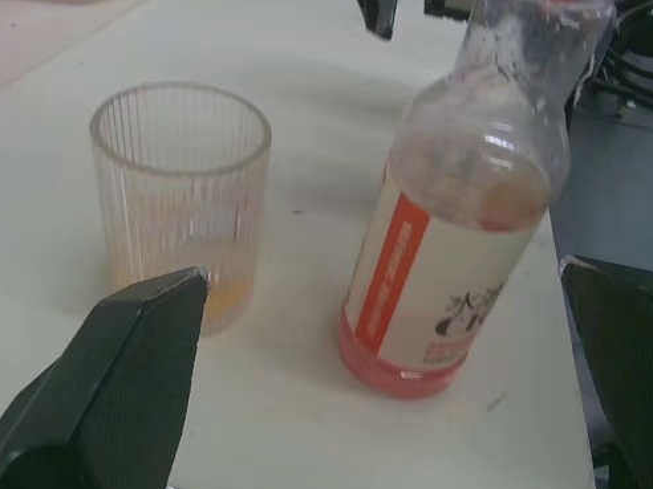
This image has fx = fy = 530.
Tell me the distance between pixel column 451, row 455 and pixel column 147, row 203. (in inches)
approx. 6.4 in

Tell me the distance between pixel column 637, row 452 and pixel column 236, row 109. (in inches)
approx. 7.7 in

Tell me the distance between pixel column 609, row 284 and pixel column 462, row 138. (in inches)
approx. 3.9 in

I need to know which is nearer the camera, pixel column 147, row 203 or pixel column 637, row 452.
pixel column 637, row 452

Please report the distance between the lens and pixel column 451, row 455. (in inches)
approx. 8.8 in

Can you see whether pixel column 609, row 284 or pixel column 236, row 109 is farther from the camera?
pixel column 236, row 109

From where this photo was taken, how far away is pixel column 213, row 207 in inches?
approx. 7.7 in

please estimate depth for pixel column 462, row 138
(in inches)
approx. 6.8 in

